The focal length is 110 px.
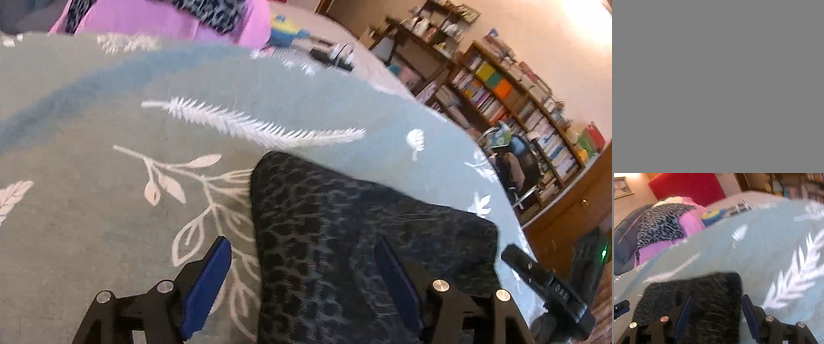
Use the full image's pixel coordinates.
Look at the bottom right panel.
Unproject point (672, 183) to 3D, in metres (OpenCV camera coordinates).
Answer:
(-1.305, -2.226, 2.546)

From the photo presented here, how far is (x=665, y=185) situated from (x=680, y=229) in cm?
290.4

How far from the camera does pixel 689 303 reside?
0.097m

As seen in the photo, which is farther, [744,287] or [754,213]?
[754,213]

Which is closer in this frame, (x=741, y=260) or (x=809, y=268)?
(x=809, y=268)

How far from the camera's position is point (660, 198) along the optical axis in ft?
9.068

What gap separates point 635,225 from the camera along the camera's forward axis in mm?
1321

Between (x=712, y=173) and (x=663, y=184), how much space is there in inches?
57.32

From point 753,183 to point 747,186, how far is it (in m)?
0.912

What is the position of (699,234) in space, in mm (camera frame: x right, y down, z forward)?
(-84, -104, 473)

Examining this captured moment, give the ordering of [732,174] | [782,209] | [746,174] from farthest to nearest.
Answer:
[746,174]
[732,174]
[782,209]

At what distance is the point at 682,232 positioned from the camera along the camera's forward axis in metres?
0.835

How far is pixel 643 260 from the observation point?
0.842 m

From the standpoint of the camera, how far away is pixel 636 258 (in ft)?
3.312

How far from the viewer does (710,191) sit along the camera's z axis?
2.769 metres

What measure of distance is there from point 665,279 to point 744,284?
294mm

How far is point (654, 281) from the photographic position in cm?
40.3
